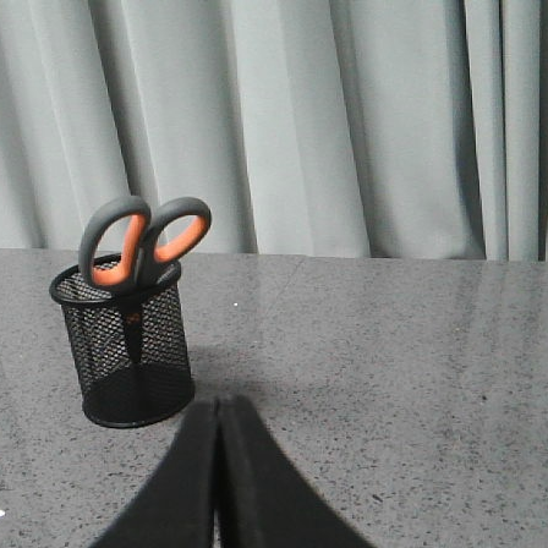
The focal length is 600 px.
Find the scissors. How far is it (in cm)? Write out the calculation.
Pixel: (146, 259)
Endpoints: (81, 244), (194, 246)
Apparent size = sqrt((194 - 81)^2 + (246 - 244)^2) = 113 px
Actual size ≈ 6.8 cm
Distance from the camera = focal length * actual size / apparent size = 600 * 6.8 / 113 = 36.1 cm
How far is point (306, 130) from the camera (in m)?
0.627
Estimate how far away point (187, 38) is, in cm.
64.5
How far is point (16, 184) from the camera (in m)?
0.802
